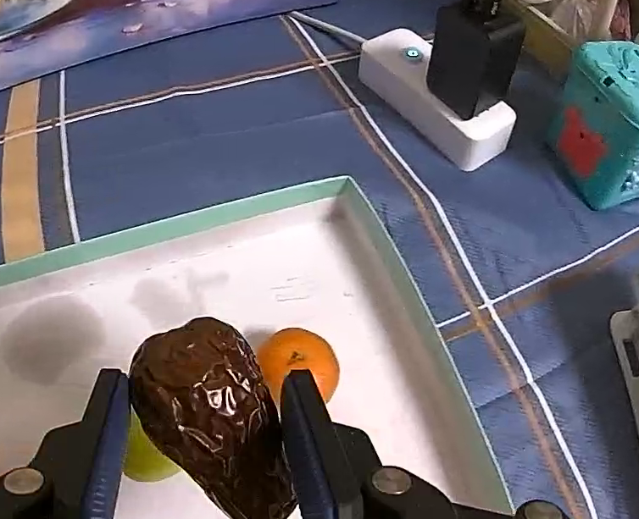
Seen from the camera, the surface at <343, 41> lies at a depth of 39.5 cm.
Of the teal box @ <618, 126> and the power strip @ <443, 101>, the one farther from the camera is the power strip.
The distance from the camera to the big wrinkled brown date @ <213, 431> comes out to 10.3 cm.
Depth-wise, of the surface at <540, 284> and the surface at <302, 32>, the nearer is the surface at <540, 284>.
From the viewpoint, the surface at <615, 196> is farther than the surface at <115, 311> by approximately 5.0 cm.
The extra depth of the surface at <543, 80> over the surface at <58, 174> is 9.1 cm.
